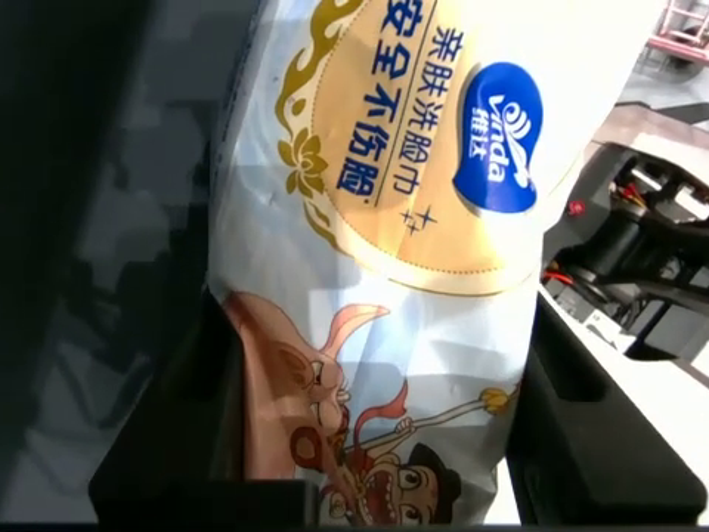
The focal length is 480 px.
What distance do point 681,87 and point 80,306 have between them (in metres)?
1.114

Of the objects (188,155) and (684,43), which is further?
(684,43)

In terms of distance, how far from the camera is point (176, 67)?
194 millimetres

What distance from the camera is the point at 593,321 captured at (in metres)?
0.872

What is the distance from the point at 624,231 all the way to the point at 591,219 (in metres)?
0.054

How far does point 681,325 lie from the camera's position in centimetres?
87.6

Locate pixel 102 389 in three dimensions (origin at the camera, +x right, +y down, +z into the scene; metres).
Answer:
(-0.111, 0.054, 0.207)

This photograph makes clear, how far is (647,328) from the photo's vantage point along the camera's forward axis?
87.7 cm

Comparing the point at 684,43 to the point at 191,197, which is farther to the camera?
the point at 684,43

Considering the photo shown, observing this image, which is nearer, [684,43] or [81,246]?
[81,246]

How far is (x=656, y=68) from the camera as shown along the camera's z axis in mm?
950

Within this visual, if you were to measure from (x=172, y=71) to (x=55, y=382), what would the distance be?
5.58 inches

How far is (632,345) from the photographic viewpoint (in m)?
0.881

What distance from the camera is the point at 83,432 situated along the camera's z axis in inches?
8.13

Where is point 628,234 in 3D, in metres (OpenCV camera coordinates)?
(0.461, -0.053, 0.845)

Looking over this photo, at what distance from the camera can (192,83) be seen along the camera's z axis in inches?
7.70

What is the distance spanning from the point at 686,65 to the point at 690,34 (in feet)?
0.174

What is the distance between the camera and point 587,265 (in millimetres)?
861

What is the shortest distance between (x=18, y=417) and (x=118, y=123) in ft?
0.446

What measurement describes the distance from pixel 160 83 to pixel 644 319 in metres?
0.914

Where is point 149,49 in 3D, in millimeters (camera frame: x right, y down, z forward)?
(-83, -87, 193)
